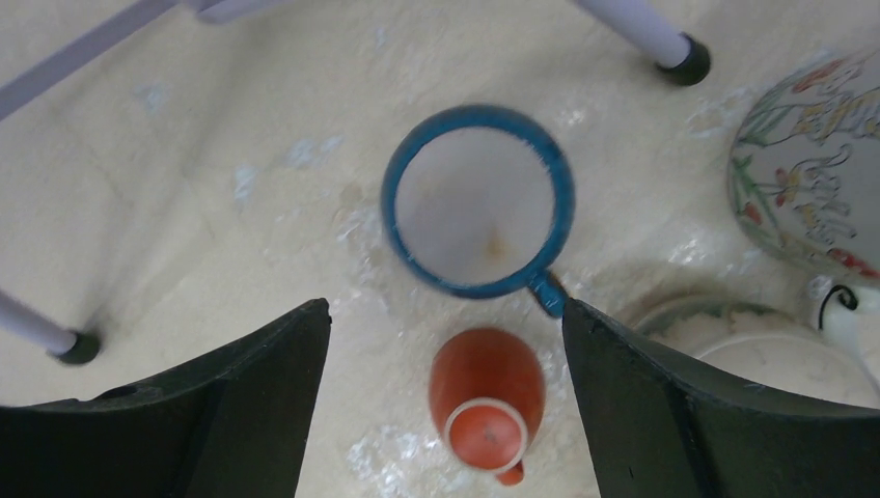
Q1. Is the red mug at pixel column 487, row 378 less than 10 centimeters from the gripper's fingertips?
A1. yes

